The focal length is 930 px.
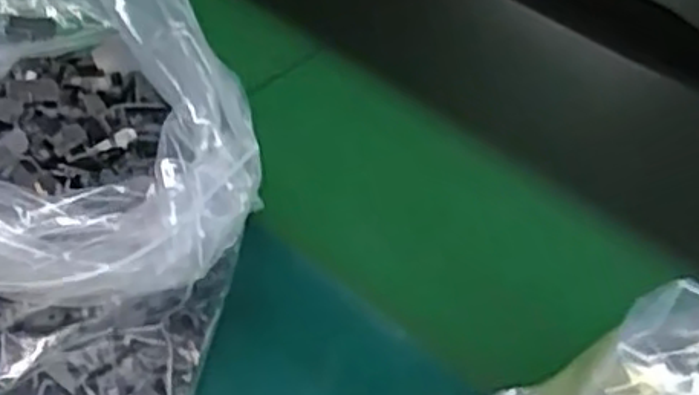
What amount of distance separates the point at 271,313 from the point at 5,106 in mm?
142

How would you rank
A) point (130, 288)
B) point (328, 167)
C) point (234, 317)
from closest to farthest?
point (130, 288) < point (234, 317) < point (328, 167)

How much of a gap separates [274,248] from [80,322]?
105 millimetres

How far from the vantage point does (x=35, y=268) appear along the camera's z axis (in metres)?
0.284

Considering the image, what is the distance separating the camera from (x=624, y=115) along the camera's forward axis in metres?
0.590

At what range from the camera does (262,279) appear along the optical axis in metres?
0.391

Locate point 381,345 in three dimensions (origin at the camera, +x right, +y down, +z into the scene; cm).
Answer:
(1.1, 6.0, 39.4)

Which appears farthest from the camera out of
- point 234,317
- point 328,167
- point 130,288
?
point 328,167

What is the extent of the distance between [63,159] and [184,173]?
0.070m

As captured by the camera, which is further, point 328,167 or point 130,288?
point 328,167

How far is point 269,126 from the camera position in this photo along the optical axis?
46.4 cm

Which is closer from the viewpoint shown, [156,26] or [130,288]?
[130,288]

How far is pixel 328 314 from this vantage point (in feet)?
1.292

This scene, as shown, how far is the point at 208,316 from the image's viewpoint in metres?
0.358

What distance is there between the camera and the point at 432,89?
23.39 inches

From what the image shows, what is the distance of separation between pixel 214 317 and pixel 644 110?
1.092 ft

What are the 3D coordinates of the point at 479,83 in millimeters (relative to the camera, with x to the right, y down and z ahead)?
(77, -71, 598)

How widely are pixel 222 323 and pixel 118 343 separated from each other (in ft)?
0.183

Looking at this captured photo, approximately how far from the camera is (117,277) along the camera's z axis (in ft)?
0.974

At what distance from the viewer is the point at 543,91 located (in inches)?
23.56

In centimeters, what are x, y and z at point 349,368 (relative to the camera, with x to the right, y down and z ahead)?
(-0.2, 6.7, 37.8)

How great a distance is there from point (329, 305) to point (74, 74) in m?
0.155
